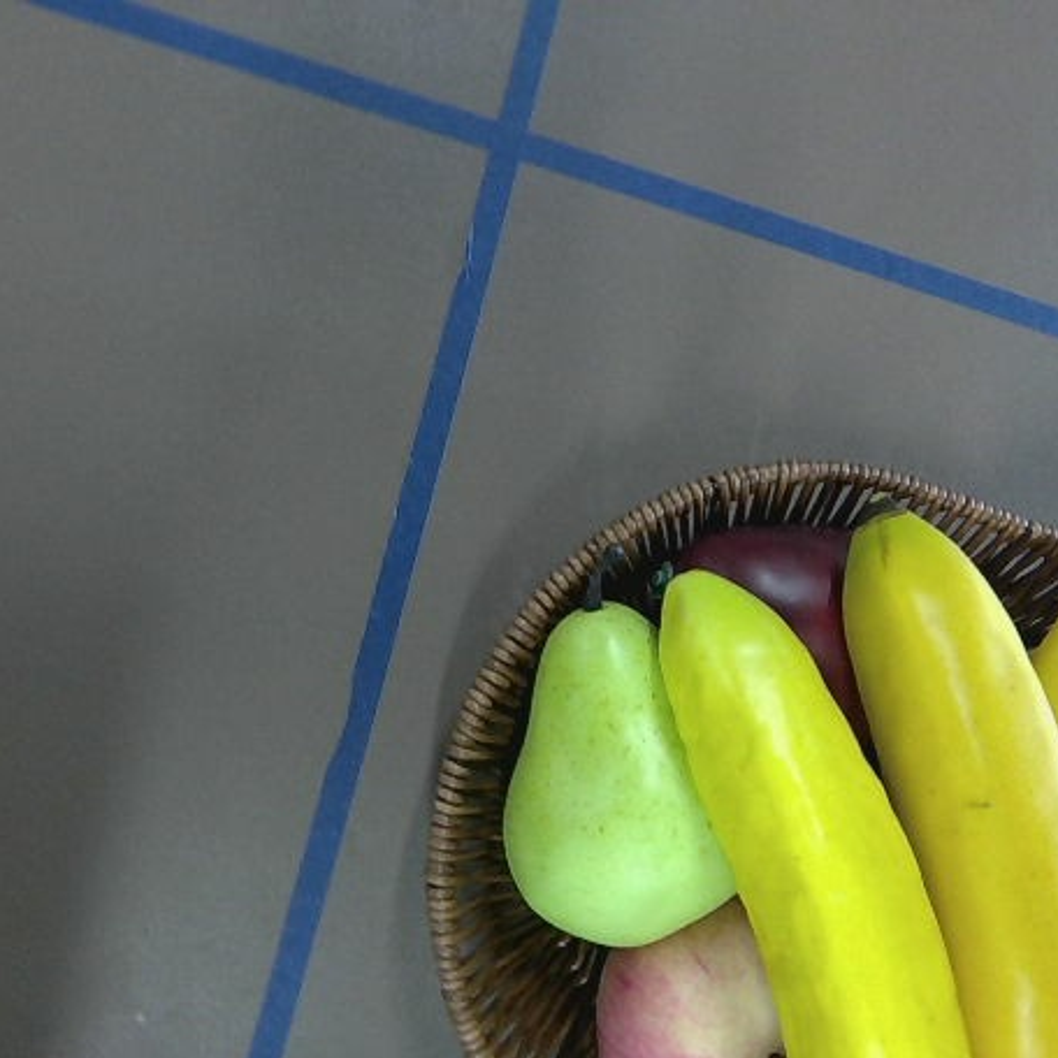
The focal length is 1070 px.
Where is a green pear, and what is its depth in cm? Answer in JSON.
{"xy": [609, 778], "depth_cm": 27.6}
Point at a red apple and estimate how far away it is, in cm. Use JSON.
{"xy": [687, 1035], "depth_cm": 27.5}
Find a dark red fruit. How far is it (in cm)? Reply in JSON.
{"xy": [780, 581], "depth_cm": 29.7}
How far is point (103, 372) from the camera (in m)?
0.317
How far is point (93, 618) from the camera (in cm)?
31.6
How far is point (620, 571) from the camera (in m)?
0.315
